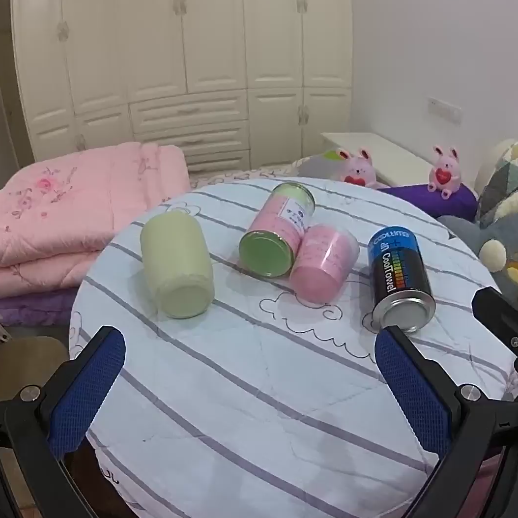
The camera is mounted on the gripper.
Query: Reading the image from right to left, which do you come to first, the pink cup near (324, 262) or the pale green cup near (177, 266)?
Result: the pink cup
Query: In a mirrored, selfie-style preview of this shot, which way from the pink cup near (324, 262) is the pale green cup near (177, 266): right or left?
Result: right
